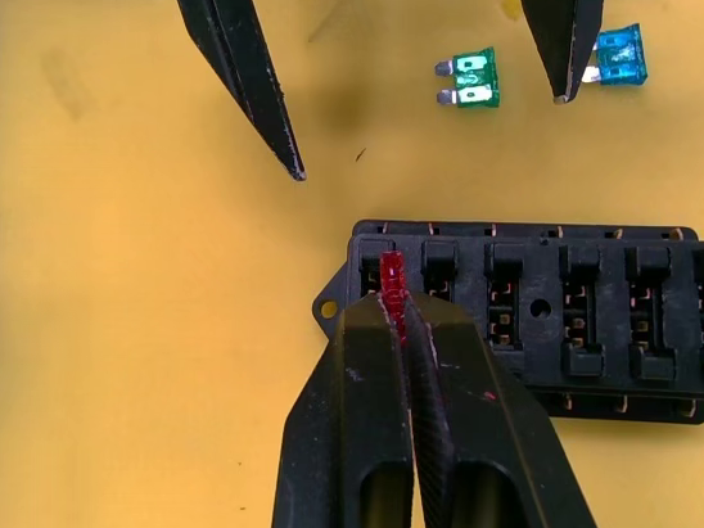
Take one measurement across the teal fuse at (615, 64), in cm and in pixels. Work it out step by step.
True span ≈ 1.7 cm
Edges: (615, 30), (615, 85)
Apparent span = 85 - 30 = 55 px
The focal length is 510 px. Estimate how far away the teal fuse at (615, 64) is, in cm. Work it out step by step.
Depth = focal length * true span / apparent span = 510 * 1.7 / 55 = 15.8 cm
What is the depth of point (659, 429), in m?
0.14
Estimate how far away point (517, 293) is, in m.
0.12
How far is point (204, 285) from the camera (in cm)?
15.0
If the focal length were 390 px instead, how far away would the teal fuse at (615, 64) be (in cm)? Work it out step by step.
Depth = focal length * true span / apparent span = 390 * 1.7 / 55 = 12.1 cm
